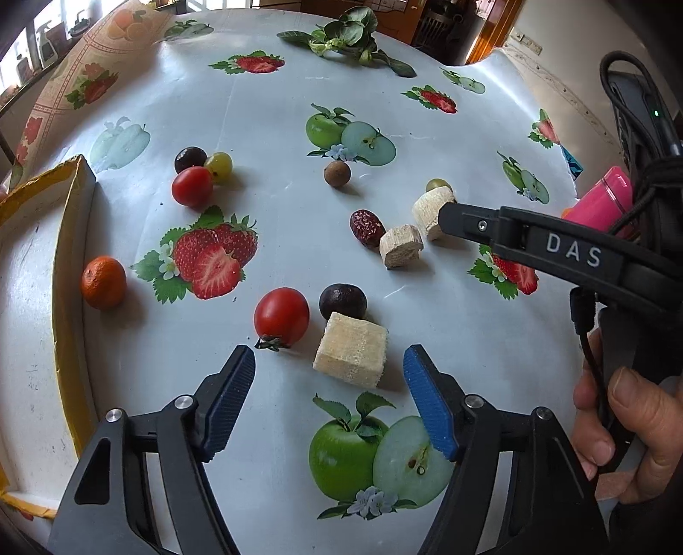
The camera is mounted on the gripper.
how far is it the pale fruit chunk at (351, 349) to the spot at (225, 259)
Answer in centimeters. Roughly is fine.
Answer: ~10cm.
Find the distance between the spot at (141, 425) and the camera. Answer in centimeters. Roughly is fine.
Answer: ~6cm.
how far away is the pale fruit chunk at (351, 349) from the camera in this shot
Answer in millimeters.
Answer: ~123mm.
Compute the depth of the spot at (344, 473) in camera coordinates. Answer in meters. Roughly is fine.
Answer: ~0.12m.
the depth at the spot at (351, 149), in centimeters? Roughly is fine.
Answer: ~23cm.
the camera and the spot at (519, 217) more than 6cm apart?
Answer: Yes.
